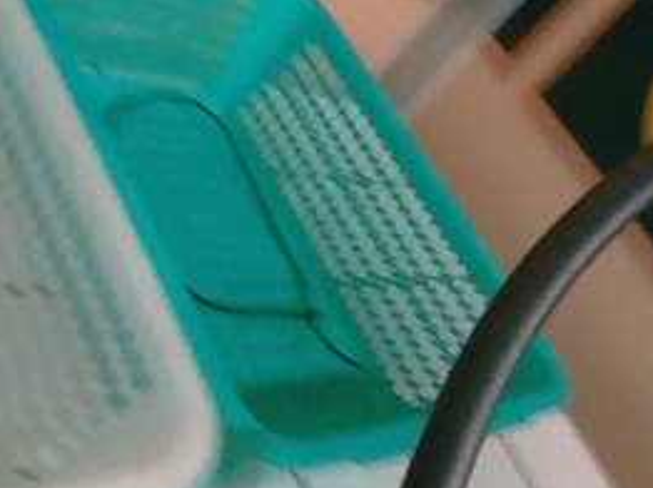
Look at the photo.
> Check whether the distance from the camera to the surface at (362, 394) is below 42 cm.
No
> Say the depth of the surface at (180, 205). [centimeters] Just the number.
61.4
> distance camera the surface at (347, 377)
[centimeters] Just the number.
60.5
> Is the surface at (140, 417) at less than 27 cm from the camera?
No
> Work out how far the surface at (43, 352) is from the camera's viewpoint. [centimeters] Just the number.
41.0
